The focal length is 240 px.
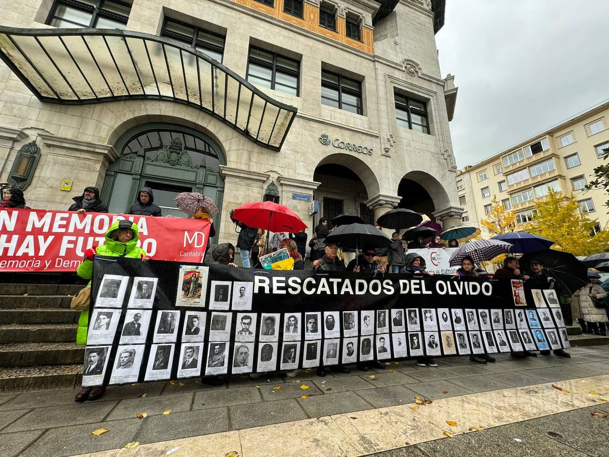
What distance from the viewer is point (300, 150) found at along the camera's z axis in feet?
33.3

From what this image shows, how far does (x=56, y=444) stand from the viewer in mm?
1988

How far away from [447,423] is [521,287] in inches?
168

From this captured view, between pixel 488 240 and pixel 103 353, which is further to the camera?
pixel 488 240

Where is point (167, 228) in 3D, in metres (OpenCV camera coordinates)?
(-3.42, -0.01, 5.93)

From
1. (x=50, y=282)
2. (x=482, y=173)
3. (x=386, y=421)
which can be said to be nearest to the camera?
(x=386, y=421)

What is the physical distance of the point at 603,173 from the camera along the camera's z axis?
6.56 metres

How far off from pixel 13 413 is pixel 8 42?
896 cm

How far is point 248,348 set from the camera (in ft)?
11.1

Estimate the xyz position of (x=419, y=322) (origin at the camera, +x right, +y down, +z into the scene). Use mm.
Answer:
(2096, 1712, 4332)

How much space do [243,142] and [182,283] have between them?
733 cm

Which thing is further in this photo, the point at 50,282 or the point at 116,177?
the point at 116,177

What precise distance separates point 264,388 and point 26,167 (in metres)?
9.31

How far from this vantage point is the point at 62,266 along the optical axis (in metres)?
5.21

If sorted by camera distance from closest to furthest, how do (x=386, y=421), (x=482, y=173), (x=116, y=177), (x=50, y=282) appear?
(x=386, y=421), (x=50, y=282), (x=116, y=177), (x=482, y=173)

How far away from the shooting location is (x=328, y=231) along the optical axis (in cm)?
955

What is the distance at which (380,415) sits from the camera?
2514mm

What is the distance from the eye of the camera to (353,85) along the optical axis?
13.0 m

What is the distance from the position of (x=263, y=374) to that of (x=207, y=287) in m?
1.64

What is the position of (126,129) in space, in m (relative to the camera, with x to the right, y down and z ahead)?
(-6.43, -3.57, 8.59)

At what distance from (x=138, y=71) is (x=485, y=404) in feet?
38.1

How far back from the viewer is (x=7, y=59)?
6246 mm

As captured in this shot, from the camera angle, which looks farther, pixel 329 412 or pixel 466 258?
pixel 466 258
